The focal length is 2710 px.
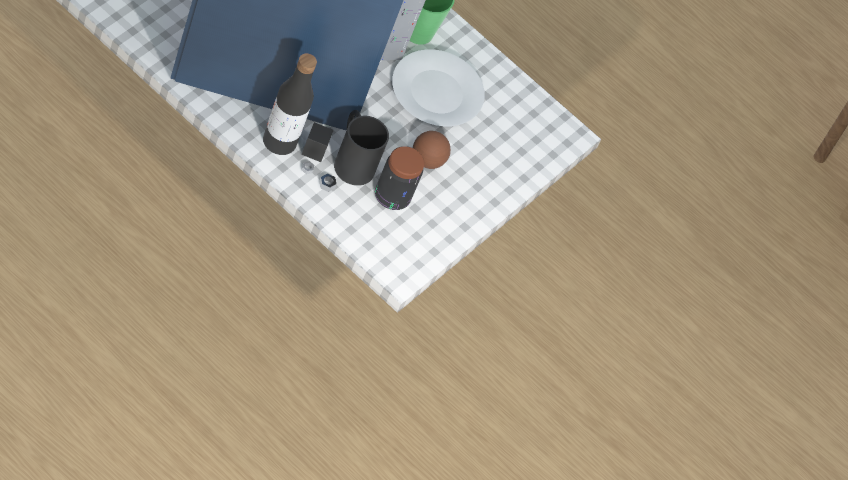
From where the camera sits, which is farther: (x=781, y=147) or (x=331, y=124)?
(x=781, y=147)

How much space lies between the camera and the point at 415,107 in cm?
478.1

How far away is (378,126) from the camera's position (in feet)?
15.197

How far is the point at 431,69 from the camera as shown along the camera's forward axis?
4.846m

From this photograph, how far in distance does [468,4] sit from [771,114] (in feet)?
2.304

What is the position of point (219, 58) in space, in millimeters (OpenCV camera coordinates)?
(-349, -310, 4626)

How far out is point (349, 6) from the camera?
446.4 cm

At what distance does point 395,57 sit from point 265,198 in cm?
70.7

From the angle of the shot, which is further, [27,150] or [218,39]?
[27,150]

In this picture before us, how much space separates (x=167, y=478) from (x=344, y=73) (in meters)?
0.911

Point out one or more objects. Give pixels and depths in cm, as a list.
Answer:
- jar (399, 178): 458.3 cm
- block (317, 142): 463.6 cm

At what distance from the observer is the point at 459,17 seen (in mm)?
4936

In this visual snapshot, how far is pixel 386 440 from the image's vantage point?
17.058 ft

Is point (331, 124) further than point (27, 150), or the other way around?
point (27, 150)

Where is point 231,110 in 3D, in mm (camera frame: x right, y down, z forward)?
(-333, -224, 4691)

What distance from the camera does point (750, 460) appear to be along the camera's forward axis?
17.659 ft

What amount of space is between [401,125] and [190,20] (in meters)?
0.440

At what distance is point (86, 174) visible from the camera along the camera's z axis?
5368 mm
